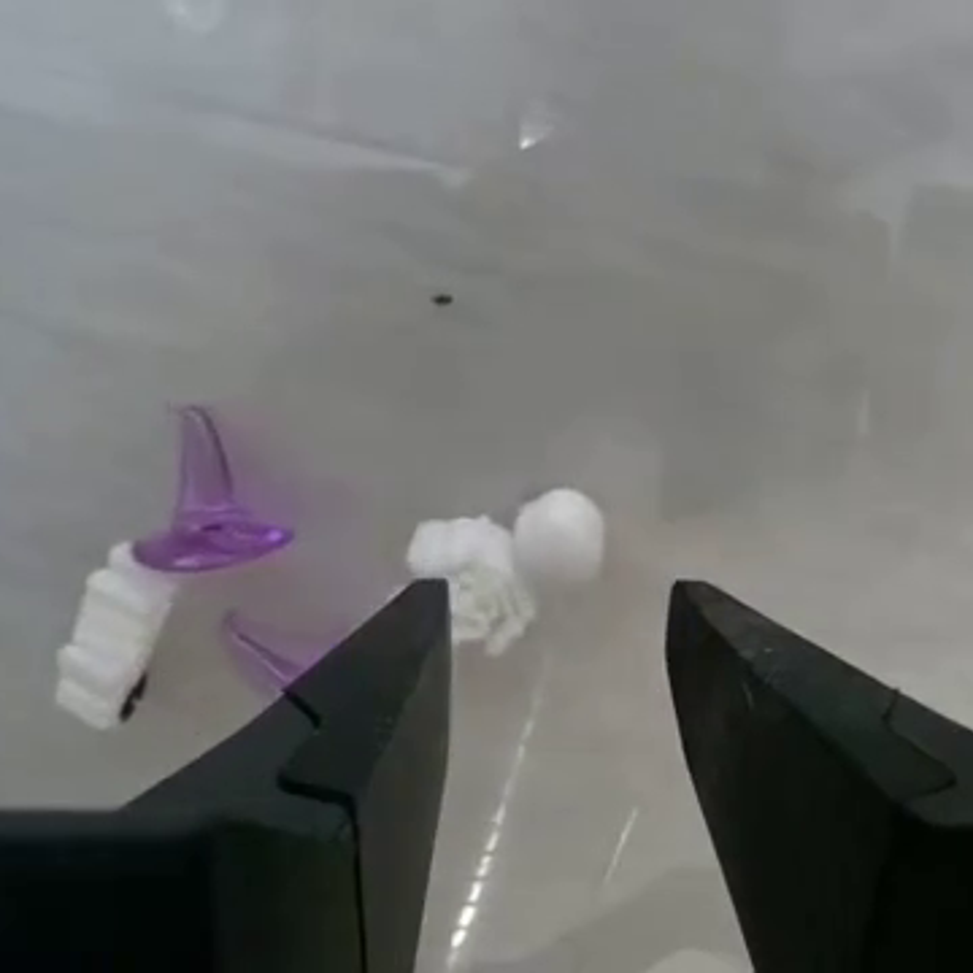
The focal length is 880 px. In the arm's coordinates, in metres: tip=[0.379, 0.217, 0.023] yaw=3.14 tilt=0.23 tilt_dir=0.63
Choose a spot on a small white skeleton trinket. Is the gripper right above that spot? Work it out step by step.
Small white skeleton trinket: at (509, 563)
Spot straight below the gripper: (597, 554)
Error right in the image ~ -0.012 m
Error up in the image ~ -0.002 m
Image right, in the arm's axes = (cos(yaw), sin(yaw)) = (cos(3.14), sin(3.14)) = (-1.000, 0.002)
Image up, in the arm's axes = (-sin(yaw), cos(yaw)) = (-0.002, -1.000)
Move = error right * image right + error up * image up = -0.012 * (-1.000, 0.002) + (-0.002) * (-0.002, -1.000) = (0.012, 0.002) m
Target = tip + move = (0.379, 0.217) + (0.012, 0.002) = (0.391, 0.219) m
Distance to move = sqrt(0.012**2 + 0.002**2) = 0.012 m
Lined up (within 0.02 m)? 0.012 < 0.02, so yes
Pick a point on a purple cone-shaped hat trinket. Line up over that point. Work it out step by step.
Purple cone-shaped hat trinket: at (201, 506)
Spot straight below the gripper: (597, 554)
Error right in the image ~ -0.060 m
Error up in the image ~ 0.002 m
Image right, in the arm's axes = (cos(yaw), sin(yaw)) = (cos(3.14), sin(3.14)) = (-1.000, 0.002)
Image up, in the arm's axes = (-sin(yaw), cos(yaw)) = (-0.002, -1.000)
Move = error right * image right + error up * image up = -0.060 * (-1.000, 0.002) + 0.002 * (-0.002, -1.000) = (0.060, -0.002) m
Target = tip + move = (0.379, 0.217) + (0.060, -0.002) = (0.439, 0.215) m
Distance to move = sqrt(0.060**2 + (-0.002)**2) = 0.060 m
Lined up before moving (within 0.02 m)? 0.060 >= 0.02, so no
